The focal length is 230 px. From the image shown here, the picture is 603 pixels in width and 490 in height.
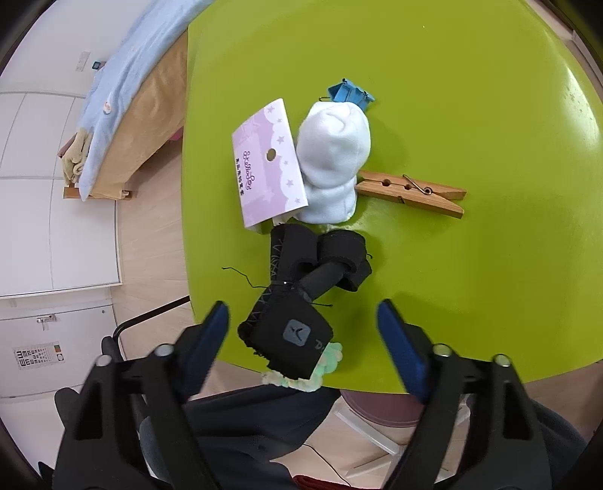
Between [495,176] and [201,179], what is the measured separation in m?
0.238

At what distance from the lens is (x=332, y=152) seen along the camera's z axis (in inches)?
3.72

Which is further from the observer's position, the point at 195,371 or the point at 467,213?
the point at 467,213

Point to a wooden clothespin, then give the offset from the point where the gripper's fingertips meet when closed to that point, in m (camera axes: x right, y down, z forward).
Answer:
(411,192), offset (0.054, -0.063, -0.025)

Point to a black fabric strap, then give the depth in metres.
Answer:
(298,302), 0.095 metres

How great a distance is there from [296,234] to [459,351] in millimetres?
117

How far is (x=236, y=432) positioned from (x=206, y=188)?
0.910 ft

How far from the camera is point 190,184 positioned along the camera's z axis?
220mm

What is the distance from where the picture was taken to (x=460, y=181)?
0.330ft

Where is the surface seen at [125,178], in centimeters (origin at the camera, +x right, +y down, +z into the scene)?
(-94.6, -35.2, 94.6)

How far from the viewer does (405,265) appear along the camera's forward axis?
0.119m

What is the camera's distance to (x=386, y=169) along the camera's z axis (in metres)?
0.122

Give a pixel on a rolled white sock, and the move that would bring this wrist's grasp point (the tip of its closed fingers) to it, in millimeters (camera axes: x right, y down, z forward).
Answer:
[332, 158], offset (12, -74, -33)

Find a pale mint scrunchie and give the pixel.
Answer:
(324,362)

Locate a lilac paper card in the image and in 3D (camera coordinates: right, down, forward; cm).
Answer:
[270, 161], at (-1.6, -4.2, 11.2)

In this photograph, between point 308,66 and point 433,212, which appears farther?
point 308,66

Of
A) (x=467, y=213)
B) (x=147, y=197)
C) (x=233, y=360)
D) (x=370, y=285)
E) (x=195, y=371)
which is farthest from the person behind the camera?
(x=147, y=197)

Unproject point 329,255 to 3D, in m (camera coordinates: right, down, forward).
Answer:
(0.013, 0.005, 0.109)

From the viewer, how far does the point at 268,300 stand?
0.101 meters

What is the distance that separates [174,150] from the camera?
94.4 cm

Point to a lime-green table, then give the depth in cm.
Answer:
[471, 94], 8.8 cm

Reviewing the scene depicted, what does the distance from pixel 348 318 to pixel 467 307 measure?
7.3cm

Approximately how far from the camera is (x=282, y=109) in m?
0.107
